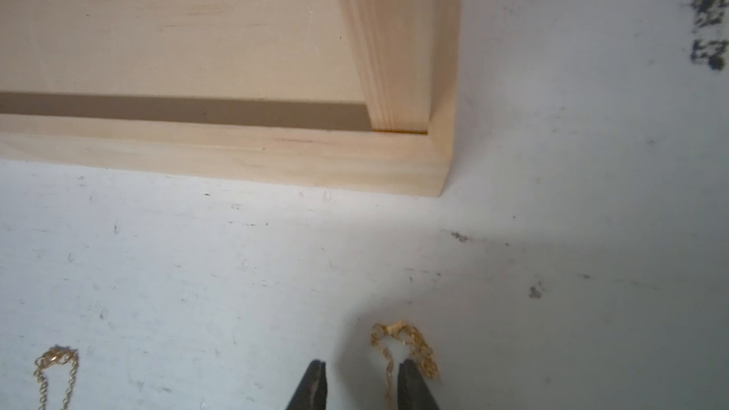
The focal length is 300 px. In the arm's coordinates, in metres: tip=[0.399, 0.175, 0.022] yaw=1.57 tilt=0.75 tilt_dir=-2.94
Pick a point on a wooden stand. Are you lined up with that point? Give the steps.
Wooden stand: pixel (264, 62)
Spot straight below the gripper: (367, 369)
Error right in the image ≈ -0.047 m
Error up in the image ≈ 0.118 m
Image right, in the arm's axes = (cos(yaw), sin(yaw)) = (cos(1.57), sin(1.57)) = (0.001, 1.000)
Image up, in the arm's axes = (-sin(yaw), cos(yaw)) = (-1.000, 0.001)
Move = error right * image right + error up * image up = -0.047 * (0.001, 1.000) + 0.118 * (-1.000, 0.001) = (-0.118, -0.047) m
Target = tip + move = (0.399, 0.175) + (-0.118, -0.047) = (0.281, 0.128) m
Length of the move = sqrt((-0.118)^2 + (-0.047)^2) = 0.127 m
Lined up (within 0.02 m)? 0.127 >= 0.02, so no
